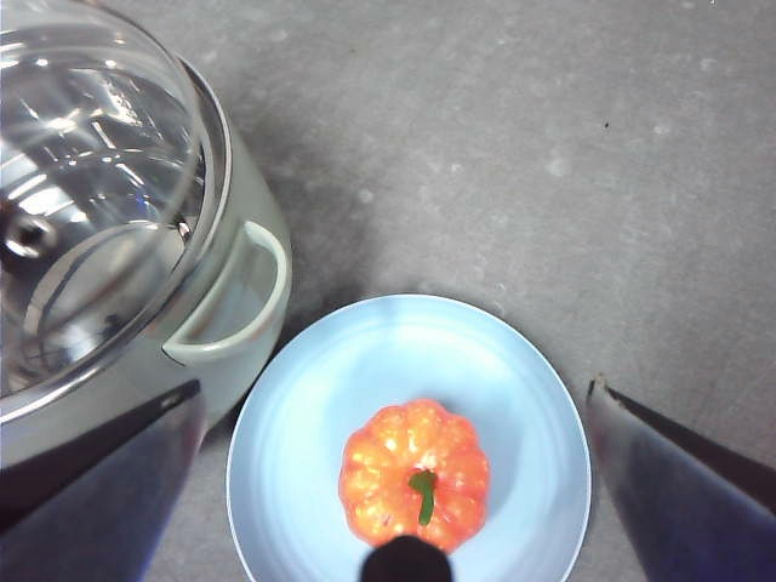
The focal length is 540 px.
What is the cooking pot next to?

The pot is next to a round plate.

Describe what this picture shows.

A small orange toy pumpkin sits on a light blue plate beside a pale pot with a glass lid, on a grey surface, with gripper fingers at the edges.

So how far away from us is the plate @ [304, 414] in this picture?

34.1 centimeters

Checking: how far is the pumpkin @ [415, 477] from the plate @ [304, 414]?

10.0 centimeters

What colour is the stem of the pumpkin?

Green

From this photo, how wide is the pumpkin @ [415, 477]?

7.4 centimeters

